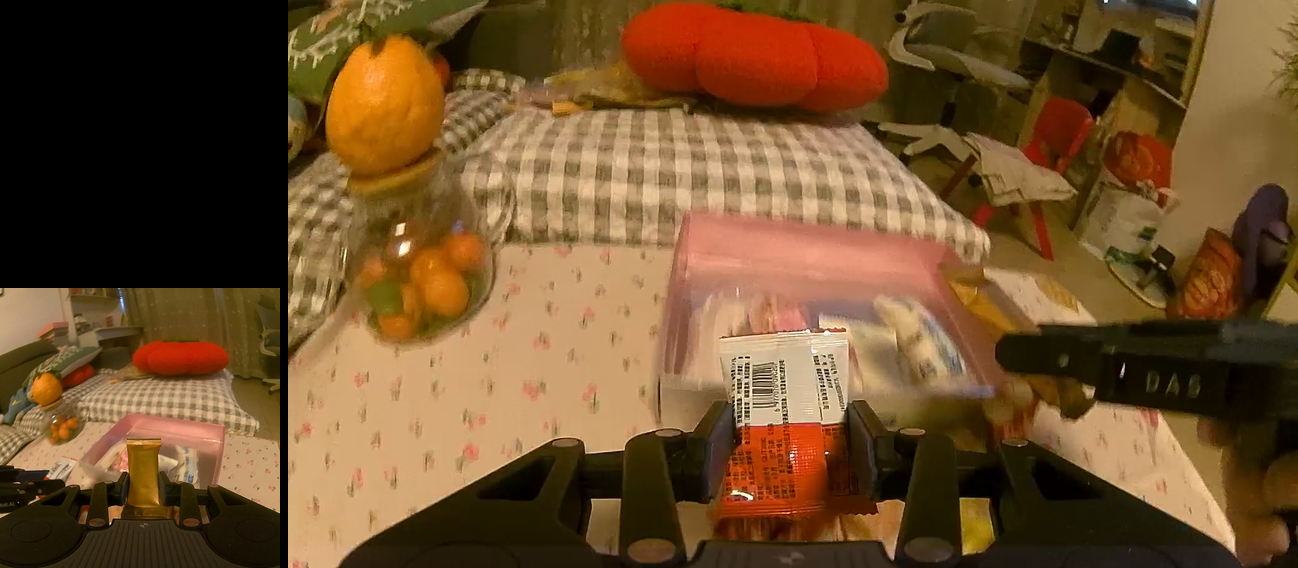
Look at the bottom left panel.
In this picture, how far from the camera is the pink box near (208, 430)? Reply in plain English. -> It's roughly 34.8 centimeters from the lens.
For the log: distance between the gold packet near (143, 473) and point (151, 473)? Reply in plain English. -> Around 0.6 centimeters.
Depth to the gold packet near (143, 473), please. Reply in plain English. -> Looks like 12.0 centimeters.
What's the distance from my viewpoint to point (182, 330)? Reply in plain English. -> Roughly 166.8 centimeters from the viewpoint.
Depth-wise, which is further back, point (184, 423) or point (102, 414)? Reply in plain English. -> Point (102, 414) is farther.
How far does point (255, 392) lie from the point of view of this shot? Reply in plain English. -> I'd say 131.1 centimeters.
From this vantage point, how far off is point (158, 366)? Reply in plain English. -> The camera is 50.8 centimeters from point (158, 366).
